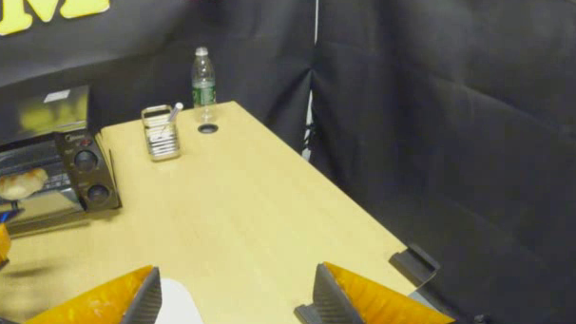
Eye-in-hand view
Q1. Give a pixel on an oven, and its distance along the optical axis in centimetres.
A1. (31,181), 38.0 centimetres

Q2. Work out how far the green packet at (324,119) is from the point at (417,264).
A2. The camera can't see the green packet from here.

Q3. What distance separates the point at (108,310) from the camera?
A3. About 8.7 centimetres

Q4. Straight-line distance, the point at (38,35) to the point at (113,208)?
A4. About 64.8 centimetres

